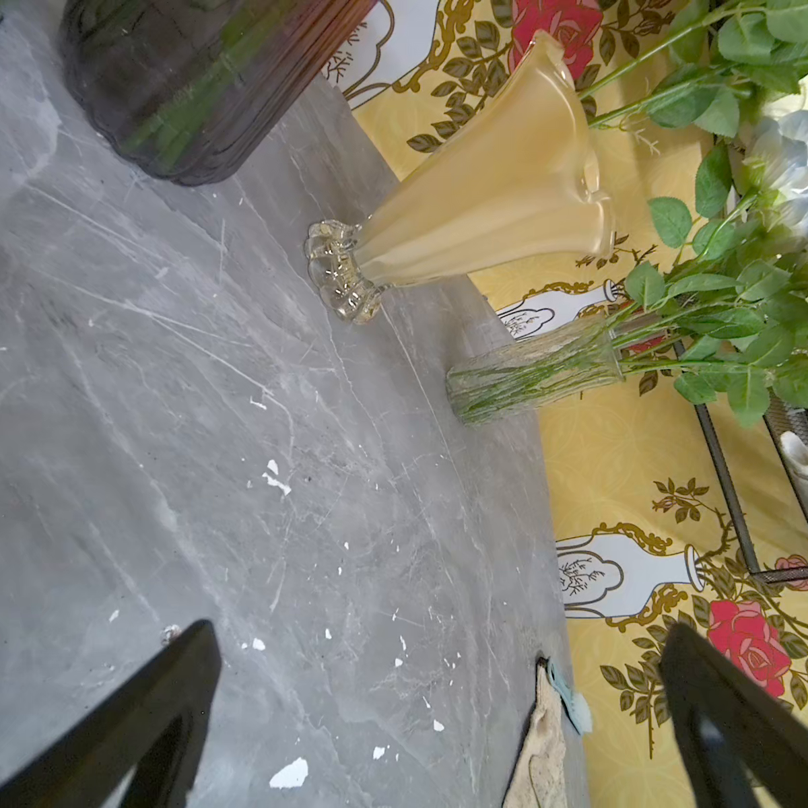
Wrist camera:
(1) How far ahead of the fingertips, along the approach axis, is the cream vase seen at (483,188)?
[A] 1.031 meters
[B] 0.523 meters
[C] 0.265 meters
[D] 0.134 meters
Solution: C
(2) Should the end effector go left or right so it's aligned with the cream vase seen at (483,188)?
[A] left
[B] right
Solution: B
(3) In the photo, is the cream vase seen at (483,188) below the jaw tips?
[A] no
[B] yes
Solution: A
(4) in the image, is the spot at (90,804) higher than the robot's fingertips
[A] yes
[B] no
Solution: B
